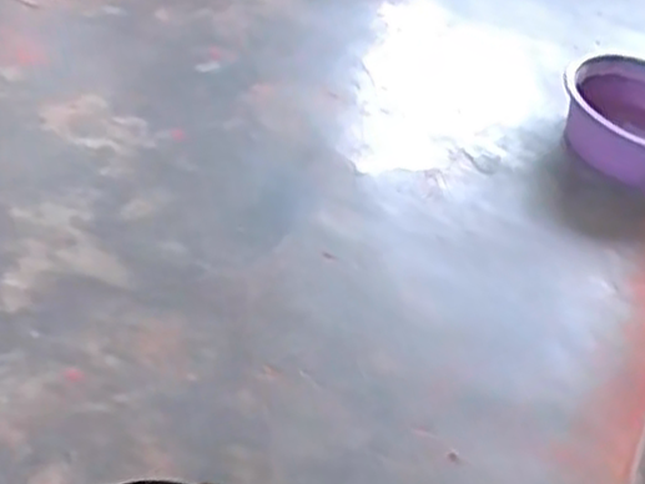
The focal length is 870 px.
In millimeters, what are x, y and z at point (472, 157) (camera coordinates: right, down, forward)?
(244, -137, 1402)

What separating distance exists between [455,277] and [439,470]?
0.319 metres

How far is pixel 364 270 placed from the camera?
46.38 inches

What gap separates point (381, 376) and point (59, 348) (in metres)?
0.378

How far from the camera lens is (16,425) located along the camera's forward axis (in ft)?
3.106

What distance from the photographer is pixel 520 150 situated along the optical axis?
1.443 metres

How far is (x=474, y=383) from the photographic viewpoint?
1070 millimetres

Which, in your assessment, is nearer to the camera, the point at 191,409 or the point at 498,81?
the point at 191,409

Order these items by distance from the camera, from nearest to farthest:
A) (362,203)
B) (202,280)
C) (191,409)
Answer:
(191,409) < (202,280) < (362,203)

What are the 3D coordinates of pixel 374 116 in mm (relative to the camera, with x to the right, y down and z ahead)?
(86, -206, 1415)

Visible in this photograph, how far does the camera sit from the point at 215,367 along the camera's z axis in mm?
1034

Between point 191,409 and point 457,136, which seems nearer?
point 191,409

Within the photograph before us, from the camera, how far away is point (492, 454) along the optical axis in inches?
39.78

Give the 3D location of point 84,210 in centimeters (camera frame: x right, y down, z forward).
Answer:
(-32.3, -4.3, 119.1)

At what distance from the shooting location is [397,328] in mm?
1100

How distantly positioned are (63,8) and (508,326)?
93.7 centimetres

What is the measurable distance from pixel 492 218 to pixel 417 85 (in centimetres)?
28.0

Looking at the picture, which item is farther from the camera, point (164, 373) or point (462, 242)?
point (462, 242)

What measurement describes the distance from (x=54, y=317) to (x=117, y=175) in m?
0.284

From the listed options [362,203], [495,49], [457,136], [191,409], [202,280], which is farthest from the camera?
[495,49]

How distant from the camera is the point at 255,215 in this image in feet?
4.026

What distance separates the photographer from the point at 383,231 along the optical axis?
1239mm

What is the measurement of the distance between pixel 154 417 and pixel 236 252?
0.918 ft
